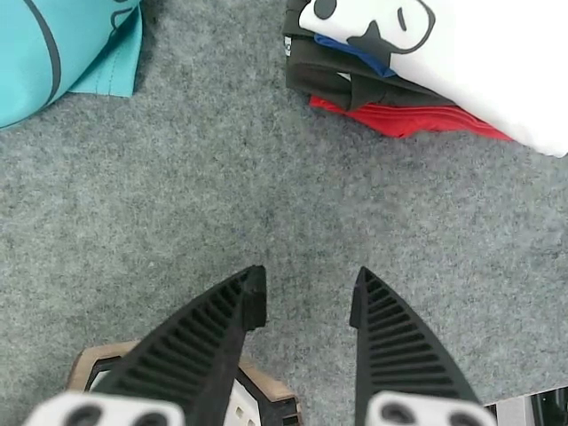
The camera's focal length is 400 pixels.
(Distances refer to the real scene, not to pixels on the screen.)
distance pixel (275, 96) to pixel (462, 363) - 21.6 cm.
pixel (545, 310) camera distance - 27.9 cm.
pixel (185, 101) depth value - 22.6 cm.
camera-to-pixel (462, 363) distance - 27.5 cm.
viewer distance to pixel (375, 57) - 18.2 cm.
camera range to pixel (50, 153) - 21.9 cm.
pixel (326, 53) compared to pixel (275, 96), nearer - Pixel (326, 53).
Euclidean distance pixel (545, 310) to pixel (326, 53) - 23.0 cm.
